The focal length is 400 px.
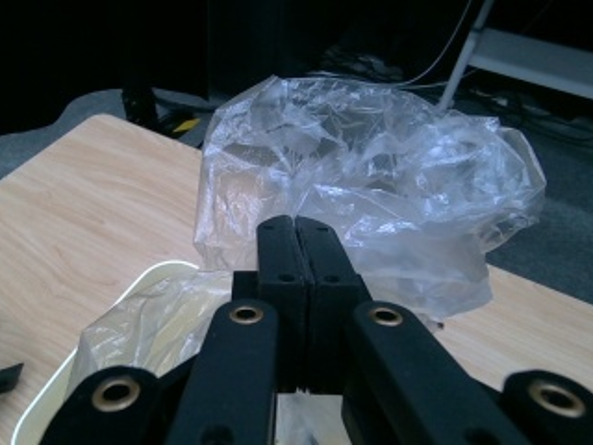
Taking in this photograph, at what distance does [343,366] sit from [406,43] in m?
2.093

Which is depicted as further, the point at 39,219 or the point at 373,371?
the point at 39,219

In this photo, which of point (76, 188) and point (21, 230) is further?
point (76, 188)

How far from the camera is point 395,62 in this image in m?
2.026

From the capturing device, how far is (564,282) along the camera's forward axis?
131.9 cm

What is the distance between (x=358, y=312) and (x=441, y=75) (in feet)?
6.624

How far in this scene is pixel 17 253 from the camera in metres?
0.440

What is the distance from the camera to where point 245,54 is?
151.4 cm

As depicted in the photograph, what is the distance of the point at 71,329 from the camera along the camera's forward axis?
15.32 inches

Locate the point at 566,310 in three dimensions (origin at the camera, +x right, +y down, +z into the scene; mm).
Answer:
(291, 96, 466)

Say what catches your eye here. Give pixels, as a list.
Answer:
- bag [365, 175]

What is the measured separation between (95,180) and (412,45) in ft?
5.812

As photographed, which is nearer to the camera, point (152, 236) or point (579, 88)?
point (152, 236)

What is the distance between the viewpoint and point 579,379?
16.35 inches

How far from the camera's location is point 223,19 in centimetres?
141.5

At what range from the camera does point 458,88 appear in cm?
197.4

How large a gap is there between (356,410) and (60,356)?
395mm

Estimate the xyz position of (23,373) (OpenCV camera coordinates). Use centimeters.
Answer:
(-25.9, 14.4, 35.6)
